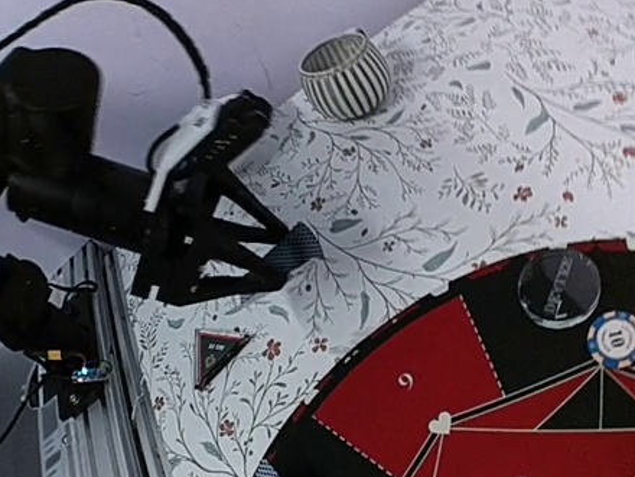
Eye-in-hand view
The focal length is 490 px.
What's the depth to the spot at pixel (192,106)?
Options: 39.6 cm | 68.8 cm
68.8 cm
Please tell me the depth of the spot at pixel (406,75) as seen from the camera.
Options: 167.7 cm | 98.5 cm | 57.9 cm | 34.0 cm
57.9 cm
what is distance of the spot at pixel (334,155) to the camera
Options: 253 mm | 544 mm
544 mm
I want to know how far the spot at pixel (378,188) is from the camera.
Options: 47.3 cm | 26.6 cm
47.3 cm
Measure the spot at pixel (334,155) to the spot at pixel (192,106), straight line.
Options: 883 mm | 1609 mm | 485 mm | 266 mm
266 mm
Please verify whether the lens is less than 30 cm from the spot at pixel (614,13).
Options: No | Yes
No
